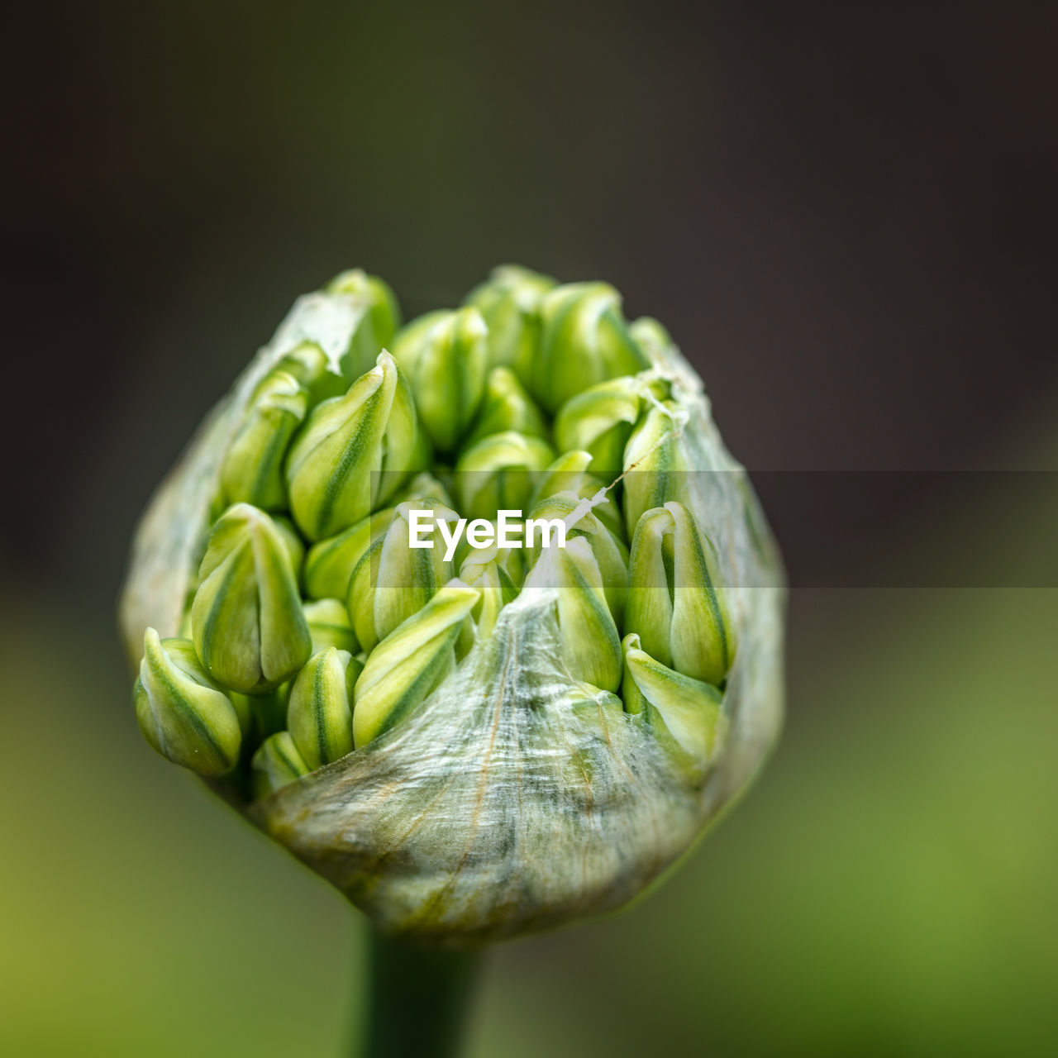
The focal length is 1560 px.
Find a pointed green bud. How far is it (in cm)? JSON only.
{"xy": [355, 452], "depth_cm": 7.5}
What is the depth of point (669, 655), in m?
0.075
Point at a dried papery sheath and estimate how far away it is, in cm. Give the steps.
Location: (476, 643)
Edges: (291, 316), (635, 892)
Span in pixels = √((635 − 291)² + (892 − 316)²) = 671 px
Actual span ≈ 3.2 cm
Depth = focal length × actual span / span in pixels = 1560 × 3.2 / 671 = 7.4 cm
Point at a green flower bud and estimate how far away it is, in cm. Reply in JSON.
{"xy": [249, 605], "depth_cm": 7.1}
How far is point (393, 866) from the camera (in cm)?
7.4
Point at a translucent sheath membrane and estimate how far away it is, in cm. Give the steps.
Location: (502, 715)
Edges: (131, 562), (724, 805)
Span in pixels = √((724 − 131)² + (805 − 562)²) = 641 px
Actual span ≈ 3.0 cm
Depth = focal length × actual span / span in pixels = 1560 × 3.0 / 641 = 7.3 cm
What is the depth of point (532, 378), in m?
0.086
